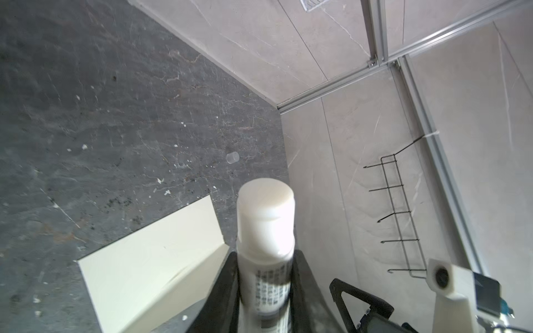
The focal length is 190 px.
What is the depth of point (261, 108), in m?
0.705
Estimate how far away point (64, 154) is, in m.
0.245
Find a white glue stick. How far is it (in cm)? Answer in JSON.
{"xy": [265, 201], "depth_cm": 6.9}
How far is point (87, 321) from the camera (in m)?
0.229
